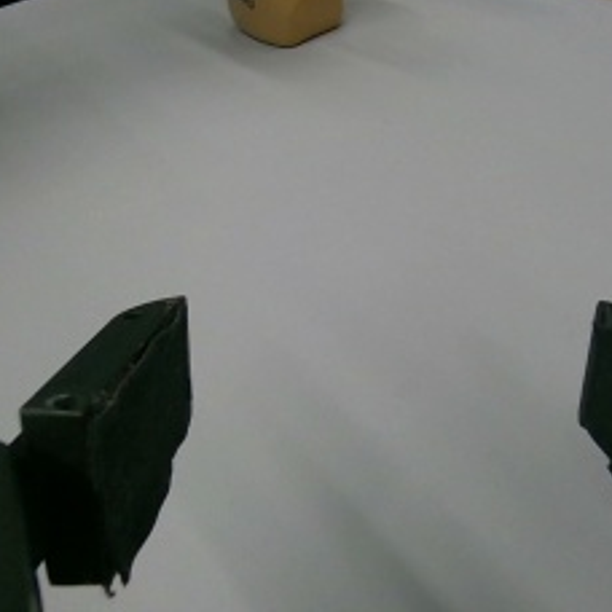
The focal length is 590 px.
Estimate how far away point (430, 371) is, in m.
0.197
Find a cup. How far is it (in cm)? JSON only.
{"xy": [283, 4], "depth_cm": 36.6}
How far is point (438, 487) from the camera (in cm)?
16.9
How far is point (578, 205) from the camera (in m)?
0.245
